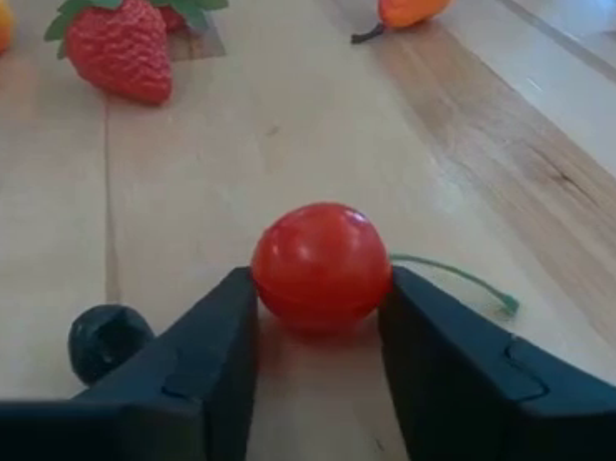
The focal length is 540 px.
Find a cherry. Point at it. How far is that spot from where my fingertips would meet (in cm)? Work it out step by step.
Where the fingertips would meet: at (326, 293), depth ≈ 11.0 cm
Cherry: at (320, 267), depth ≈ 9.4 cm
Forward = object depth − fingertip depth = 9.4 − 11.0 = -1.6 cm
Right of the fingertips ≈ -0.3 cm
Down from the fingertips ≈ -0.7 cm
Total distance = √(forward² + right² + down²) = √((-1.6)² + (-0.3)² + (-0.7)²) = 1.8 cm
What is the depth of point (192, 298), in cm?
11.5
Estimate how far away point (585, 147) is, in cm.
15.5
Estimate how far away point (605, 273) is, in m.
0.120
